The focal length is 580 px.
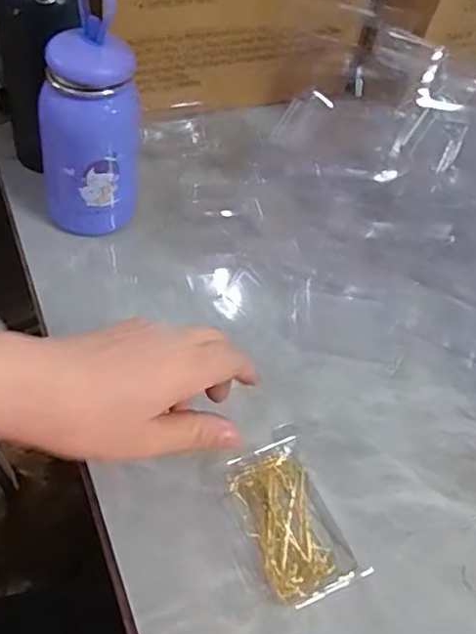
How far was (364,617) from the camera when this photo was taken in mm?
334

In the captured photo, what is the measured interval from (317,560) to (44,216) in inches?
12.51

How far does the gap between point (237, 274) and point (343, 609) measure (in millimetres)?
222

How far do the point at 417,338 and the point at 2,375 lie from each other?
30.5 cm

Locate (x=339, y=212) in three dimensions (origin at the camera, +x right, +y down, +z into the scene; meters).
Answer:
(0.083, -0.090, 0.493)

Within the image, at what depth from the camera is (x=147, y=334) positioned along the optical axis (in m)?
0.299

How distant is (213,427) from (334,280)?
0.196 meters

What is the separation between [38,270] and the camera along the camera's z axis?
44.6 cm

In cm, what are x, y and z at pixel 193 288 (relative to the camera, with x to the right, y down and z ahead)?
(-3.5, -2.3, 44.1)

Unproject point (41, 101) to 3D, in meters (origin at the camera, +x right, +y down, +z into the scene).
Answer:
(-0.145, -0.160, 0.399)

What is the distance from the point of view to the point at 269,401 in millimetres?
402

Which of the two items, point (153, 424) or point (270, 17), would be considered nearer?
point (153, 424)

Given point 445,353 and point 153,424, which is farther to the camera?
point 445,353

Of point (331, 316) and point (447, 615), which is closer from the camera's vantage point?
point (447, 615)

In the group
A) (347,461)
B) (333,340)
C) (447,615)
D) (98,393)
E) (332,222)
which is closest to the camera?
(98,393)

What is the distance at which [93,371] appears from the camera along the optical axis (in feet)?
0.912

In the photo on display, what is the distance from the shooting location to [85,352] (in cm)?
28.6

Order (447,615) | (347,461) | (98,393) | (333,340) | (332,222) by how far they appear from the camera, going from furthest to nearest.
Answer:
(332,222) > (333,340) > (347,461) > (447,615) > (98,393)

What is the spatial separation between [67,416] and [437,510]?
230 millimetres

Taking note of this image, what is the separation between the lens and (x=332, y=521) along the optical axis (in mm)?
358

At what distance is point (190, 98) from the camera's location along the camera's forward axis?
569 millimetres

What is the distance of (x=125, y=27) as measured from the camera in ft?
1.594
